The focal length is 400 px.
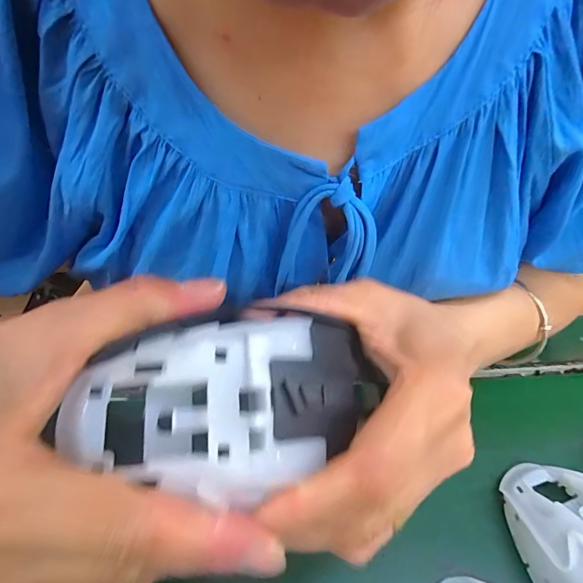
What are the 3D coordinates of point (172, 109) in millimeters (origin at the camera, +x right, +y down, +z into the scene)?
(-45, -68, 146)

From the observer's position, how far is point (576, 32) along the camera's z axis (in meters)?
0.15

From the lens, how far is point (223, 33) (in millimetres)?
134

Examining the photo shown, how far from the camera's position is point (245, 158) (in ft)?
0.51

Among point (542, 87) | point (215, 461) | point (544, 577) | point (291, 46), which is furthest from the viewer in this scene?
point (544, 577)

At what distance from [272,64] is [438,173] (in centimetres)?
8.3

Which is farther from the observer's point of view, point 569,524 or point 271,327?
point 569,524

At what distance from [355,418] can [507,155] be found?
12.6cm

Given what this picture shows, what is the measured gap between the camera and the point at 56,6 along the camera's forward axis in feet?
0.42

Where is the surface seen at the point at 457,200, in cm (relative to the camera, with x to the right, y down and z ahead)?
(7.3, -4.0, 17.8)

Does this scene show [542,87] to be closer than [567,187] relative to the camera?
Yes

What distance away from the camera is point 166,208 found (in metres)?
0.17

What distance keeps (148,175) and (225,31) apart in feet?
0.20

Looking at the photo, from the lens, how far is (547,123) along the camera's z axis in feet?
0.54

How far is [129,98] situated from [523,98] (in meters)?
0.15

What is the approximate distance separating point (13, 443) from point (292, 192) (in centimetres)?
12.8

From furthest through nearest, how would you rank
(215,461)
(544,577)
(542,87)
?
(544,577) → (542,87) → (215,461)

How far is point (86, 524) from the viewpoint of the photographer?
0.330 ft

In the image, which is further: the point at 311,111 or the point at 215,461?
the point at 311,111

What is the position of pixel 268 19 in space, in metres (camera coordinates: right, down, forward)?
(-0.008, -0.092, 0.131)

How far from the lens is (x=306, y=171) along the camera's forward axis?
0.16 meters

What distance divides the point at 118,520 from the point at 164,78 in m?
0.14

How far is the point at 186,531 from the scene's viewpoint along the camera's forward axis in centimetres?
10.7
